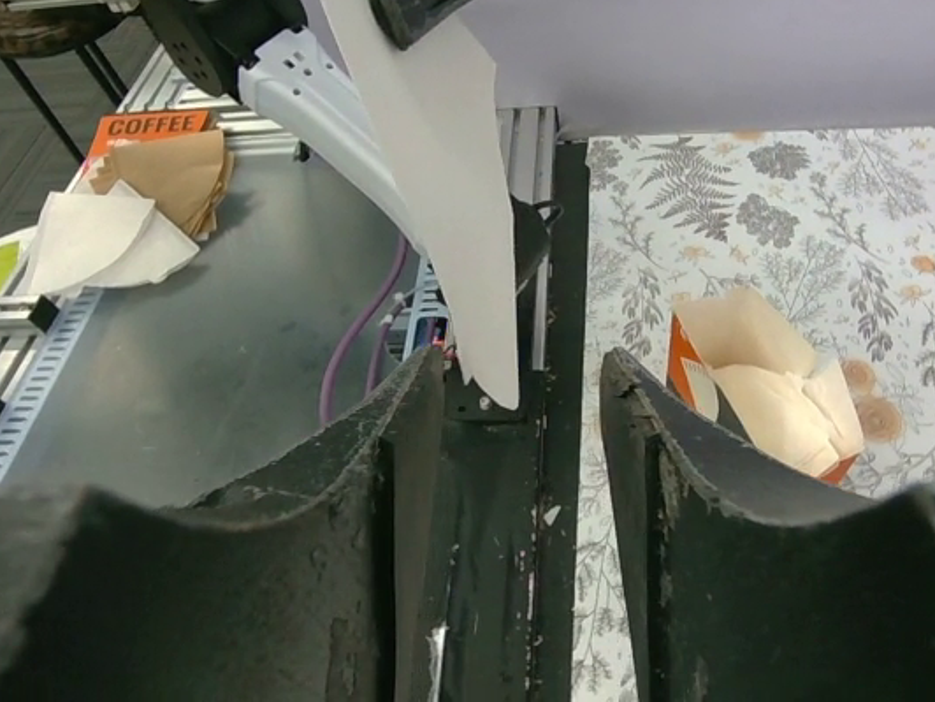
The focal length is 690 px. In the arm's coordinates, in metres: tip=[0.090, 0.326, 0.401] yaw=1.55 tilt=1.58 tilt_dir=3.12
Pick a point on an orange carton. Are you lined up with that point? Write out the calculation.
Orange carton: at (761, 386)
Going straight down, the gripper lands at: (579, 690)
Offset right in the image ≈ 0.137 m
Offset up in the image ≈ 0.163 m
Image right, in the arm's axes = (cos(yaw), sin(yaw)) = (cos(1.55), sin(1.55)) = (0.021, 1.000)
Image up, in the arm's axes = (-sin(yaw), cos(yaw)) = (-1.000, 0.021)
Move = offset right · image right + offset up · image up = 0.137 · (0.021, 1.000) + 0.163 · (-1.000, 0.021) = (-0.160, 0.140) m
Target = tip + move = (0.090, 0.326) + (-0.160, 0.140) = (-0.070, 0.466) m
Distance to move = √((-0.160)² + 0.140²) = 0.213 m
Lined up (within 0.02 m)? 0.213 ≥ 0.02, so no
